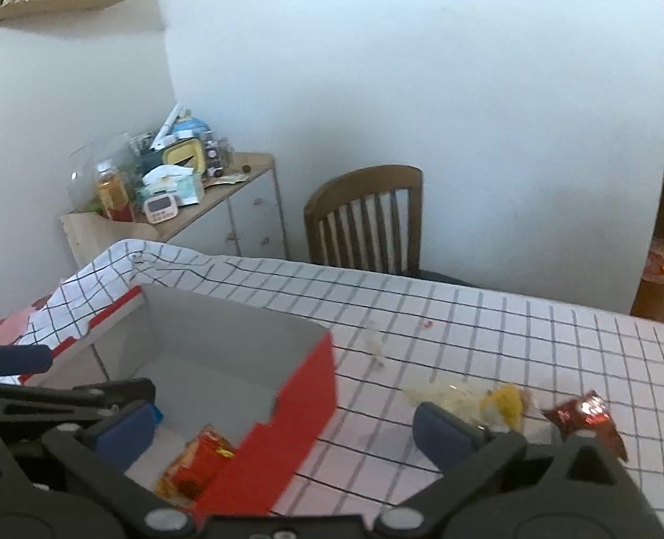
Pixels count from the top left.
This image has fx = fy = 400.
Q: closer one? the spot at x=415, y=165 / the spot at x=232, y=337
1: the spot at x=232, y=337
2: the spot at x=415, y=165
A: 1: the spot at x=232, y=337
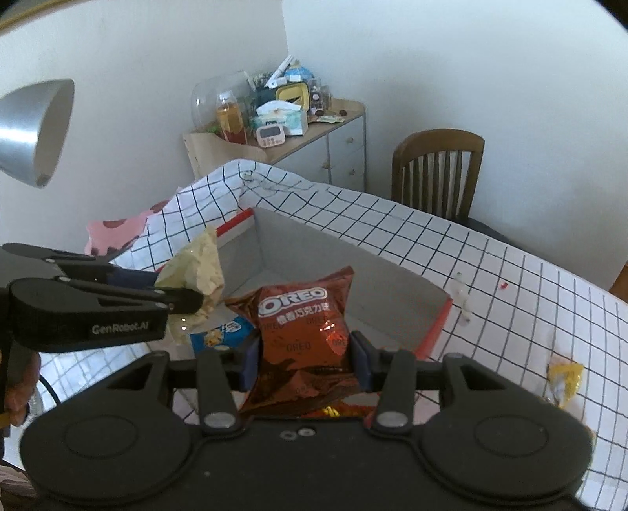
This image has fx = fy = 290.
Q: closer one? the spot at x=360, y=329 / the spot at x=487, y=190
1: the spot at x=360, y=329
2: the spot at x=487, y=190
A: 1: the spot at x=360, y=329
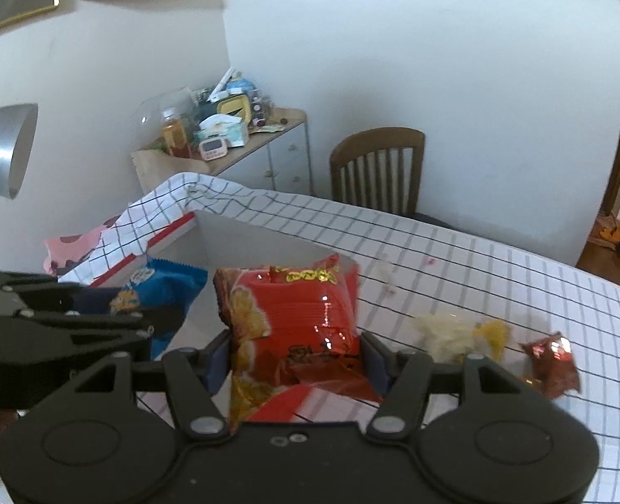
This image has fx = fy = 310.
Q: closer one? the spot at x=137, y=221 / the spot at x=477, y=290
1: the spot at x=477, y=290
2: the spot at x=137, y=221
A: 1: the spot at x=477, y=290
